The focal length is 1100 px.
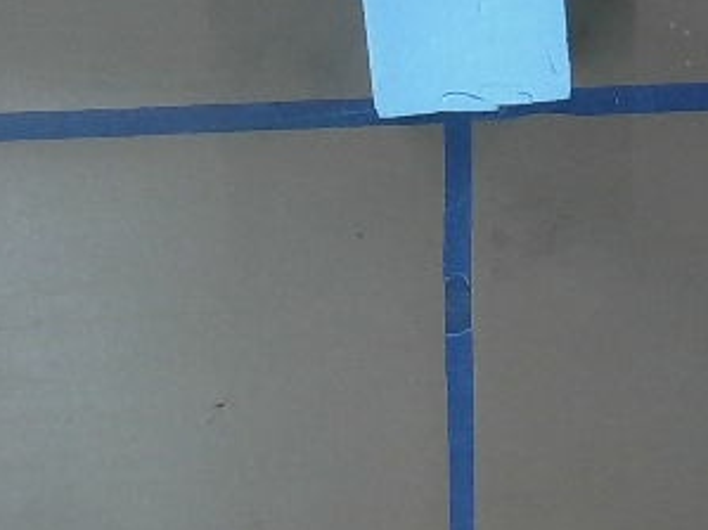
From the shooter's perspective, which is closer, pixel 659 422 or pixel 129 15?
pixel 129 15

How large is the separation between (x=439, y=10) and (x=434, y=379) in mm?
147

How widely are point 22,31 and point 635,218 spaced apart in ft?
0.751

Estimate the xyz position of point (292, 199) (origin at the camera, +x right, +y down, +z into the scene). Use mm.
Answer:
(-22, -24, 407)

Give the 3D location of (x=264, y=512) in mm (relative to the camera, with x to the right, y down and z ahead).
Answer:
(-36, 98, 432)

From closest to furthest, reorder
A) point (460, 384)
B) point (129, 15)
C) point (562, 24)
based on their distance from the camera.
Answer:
point (562, 24)
point (129, 15)
point (460, 384)

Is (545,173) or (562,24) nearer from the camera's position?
(562,24)

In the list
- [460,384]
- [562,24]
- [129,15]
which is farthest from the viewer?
[460,384]

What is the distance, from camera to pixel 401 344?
41.7 centimetres

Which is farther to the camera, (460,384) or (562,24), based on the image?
(460,384)

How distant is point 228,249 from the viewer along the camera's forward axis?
0.411 m

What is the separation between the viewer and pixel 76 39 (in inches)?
15.60

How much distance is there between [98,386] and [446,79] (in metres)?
0.184

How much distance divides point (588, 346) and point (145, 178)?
0.176 meters

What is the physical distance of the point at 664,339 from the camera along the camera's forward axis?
41.5 cm

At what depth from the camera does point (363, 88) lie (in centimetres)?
39.8

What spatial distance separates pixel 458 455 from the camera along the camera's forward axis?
42.6 centimetres

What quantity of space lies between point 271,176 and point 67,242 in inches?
3.14

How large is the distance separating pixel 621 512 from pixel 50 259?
24.1cm

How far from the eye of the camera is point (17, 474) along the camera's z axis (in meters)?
0.431

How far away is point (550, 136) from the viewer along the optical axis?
0.400 m

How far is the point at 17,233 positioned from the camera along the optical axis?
411 mm

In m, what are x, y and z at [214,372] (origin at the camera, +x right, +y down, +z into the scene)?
(-0.053, 0.041, 0.421)
